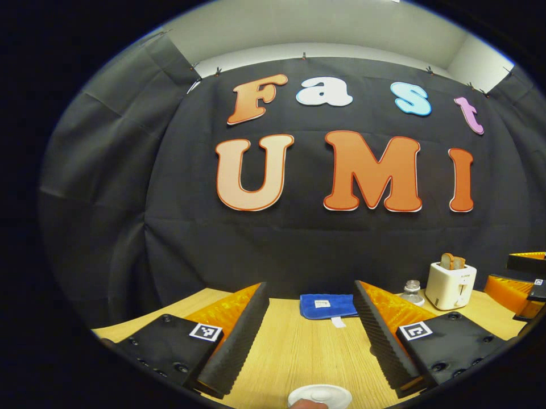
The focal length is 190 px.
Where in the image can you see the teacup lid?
(320,394)

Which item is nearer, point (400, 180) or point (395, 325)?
point (395, 325)

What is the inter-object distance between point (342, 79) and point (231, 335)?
3.215ft

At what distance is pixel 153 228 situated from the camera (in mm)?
646

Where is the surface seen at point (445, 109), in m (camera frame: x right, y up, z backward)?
(0.729, 0.508, -0.415)

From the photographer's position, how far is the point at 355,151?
556 millimetres

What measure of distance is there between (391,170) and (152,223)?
94.8 cm

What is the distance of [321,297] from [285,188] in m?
0.461

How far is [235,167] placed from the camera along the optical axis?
0.694 meters

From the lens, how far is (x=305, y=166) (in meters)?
0.614

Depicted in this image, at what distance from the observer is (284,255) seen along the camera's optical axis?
2.030 ft

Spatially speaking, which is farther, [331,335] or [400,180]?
[400,180]

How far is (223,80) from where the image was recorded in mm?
759

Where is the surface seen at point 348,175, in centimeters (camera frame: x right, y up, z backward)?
(25.1, 11.4, -56.3)

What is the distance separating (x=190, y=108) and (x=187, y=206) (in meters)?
0.561

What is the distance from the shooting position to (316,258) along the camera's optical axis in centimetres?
58.8

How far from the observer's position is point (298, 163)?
2.041 feet

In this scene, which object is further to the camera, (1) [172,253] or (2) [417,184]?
(1) [172,253]
